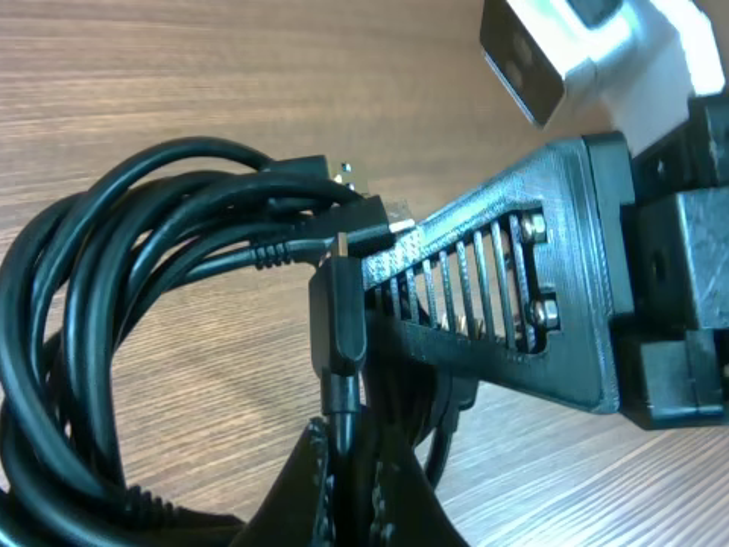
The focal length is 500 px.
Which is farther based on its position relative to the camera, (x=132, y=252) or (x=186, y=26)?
(x=186, y=26)

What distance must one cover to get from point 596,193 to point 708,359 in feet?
0.131

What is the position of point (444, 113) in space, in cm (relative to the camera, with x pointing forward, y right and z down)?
(42.7, 6.9, -13.9)

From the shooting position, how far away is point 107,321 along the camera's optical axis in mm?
102

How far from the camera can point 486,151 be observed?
1.430 ft

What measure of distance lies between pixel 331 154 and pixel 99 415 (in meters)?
0.296

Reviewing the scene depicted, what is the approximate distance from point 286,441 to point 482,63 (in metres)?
0.379

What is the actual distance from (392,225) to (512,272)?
3.3cm

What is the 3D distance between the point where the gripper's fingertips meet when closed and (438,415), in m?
0.045

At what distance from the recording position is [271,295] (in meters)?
0.318

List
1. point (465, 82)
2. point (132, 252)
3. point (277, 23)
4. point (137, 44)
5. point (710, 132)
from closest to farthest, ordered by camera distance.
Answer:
1. point (710, 132)
2. point (132, 252)
3. point (137, 44)
4. point (277, 23)
5. point (465, 82)

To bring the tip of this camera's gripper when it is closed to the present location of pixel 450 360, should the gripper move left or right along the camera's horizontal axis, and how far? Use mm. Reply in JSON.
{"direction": "right", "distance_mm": 24}

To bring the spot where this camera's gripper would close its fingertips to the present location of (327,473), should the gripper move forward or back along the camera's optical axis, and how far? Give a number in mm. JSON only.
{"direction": "back", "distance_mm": 17}

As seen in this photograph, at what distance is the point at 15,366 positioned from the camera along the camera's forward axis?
89 mm

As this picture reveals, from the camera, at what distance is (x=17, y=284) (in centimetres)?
9.6

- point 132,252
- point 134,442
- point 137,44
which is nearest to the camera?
point 132,252

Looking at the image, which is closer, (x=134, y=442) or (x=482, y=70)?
(x=134, y=442)

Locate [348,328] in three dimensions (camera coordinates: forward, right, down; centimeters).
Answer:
(10.5, -0.3, 1.2)

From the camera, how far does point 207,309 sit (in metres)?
0.298

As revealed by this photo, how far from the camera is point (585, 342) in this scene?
0.108m

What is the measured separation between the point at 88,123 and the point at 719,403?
334mm

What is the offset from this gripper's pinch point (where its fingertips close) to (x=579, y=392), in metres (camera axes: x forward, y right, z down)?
(0.013, 0.049, -0.008)

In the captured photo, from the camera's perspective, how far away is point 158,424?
270 mm

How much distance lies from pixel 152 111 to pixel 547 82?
267mm

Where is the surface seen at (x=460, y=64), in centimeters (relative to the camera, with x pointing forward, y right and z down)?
(45.2, 8.8, -19.2)

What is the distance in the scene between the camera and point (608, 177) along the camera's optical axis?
0.110m

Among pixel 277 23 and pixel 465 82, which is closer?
pixel 277 23
